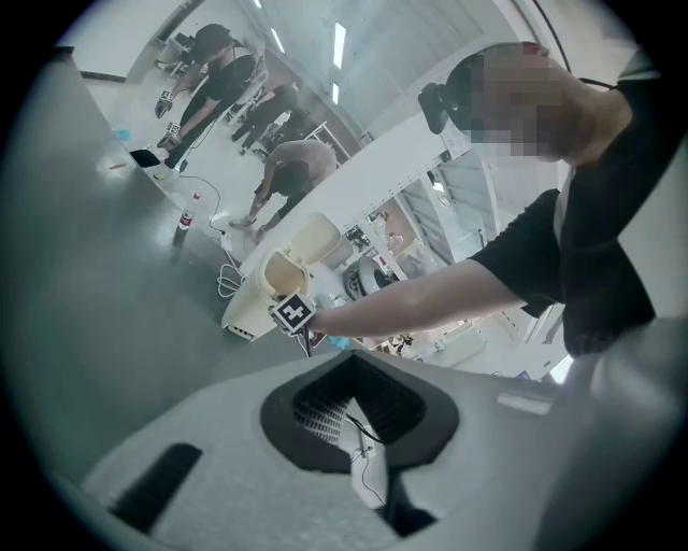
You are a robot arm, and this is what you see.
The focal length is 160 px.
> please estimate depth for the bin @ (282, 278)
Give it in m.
0.742 metres
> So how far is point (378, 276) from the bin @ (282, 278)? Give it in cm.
73.3 centimetres
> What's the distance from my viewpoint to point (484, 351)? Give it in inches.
122.8 inches
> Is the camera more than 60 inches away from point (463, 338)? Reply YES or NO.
YES
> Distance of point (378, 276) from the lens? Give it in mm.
1226 millimetres
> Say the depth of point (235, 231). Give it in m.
1.420 metres
